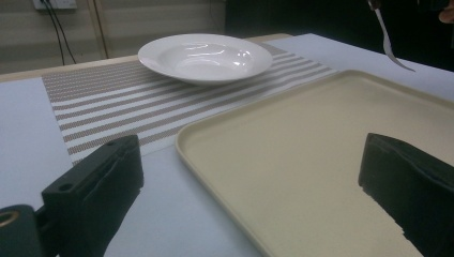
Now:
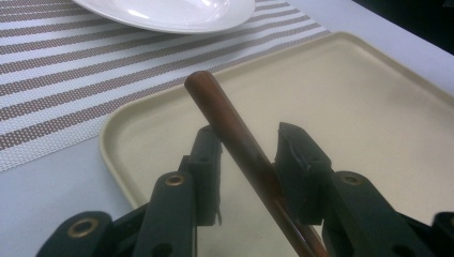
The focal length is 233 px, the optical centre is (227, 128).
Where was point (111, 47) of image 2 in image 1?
[175, 97]
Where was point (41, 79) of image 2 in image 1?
[136, 117]
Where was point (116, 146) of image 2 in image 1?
[185, 148]
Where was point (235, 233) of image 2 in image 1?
[271, 197]
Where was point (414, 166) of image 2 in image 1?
hidden
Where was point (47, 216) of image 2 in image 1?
[148, 186]
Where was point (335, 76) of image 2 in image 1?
[347, 100]
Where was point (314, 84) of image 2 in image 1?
[328, 106]
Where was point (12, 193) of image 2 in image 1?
hidden
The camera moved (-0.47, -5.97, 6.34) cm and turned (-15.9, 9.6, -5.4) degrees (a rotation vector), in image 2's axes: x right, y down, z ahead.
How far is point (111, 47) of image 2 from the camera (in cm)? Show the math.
Same point in image 1: (175, 97)
Lens distortion: small
Corrected for the turn = (175, 97) rotated by (15.9, -9.6, 5.4) degrees = (132, 15)
Parallax in y = 15 - 47 = -32 px
Pixels from centre = 15 - 128 = -113 px
Depth = (focal length · move down - pixels from centre · move ahead) / parallax = (233 · (-5.97) - (-113) · 6.34) / (-32) = (-1391.01 - (-716.42)) / (-32) = -674.59 / (-32) = 21.1 cm
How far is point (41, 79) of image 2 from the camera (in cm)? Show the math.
Same point in image 1: (136, 117)
Lens distortion: small
Corrected for the turn = (136, 117) rotated by (15.9, -9.6, 5.4) degrees = (85, 33)
Parallax in y = 33 - 79 = -46 px
Pixels from centre = 33 - 128 = -95 px
Depth = (focal length · move down - pixels from centre · move ahead) / parallax = (233 · (-5.97) - (-95) · 6.34) / (-46) = (-1391.01 - (-602.3)) / (-46) = -788.71 / (-46) = 17.1 cm
